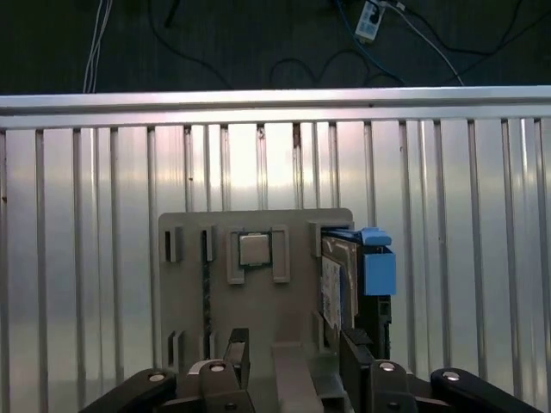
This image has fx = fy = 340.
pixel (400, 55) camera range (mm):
1252
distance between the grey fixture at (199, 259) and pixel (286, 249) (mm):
92
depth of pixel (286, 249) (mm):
355
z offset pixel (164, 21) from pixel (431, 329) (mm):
839
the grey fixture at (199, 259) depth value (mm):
359
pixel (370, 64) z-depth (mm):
1245
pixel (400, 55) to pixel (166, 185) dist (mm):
1192
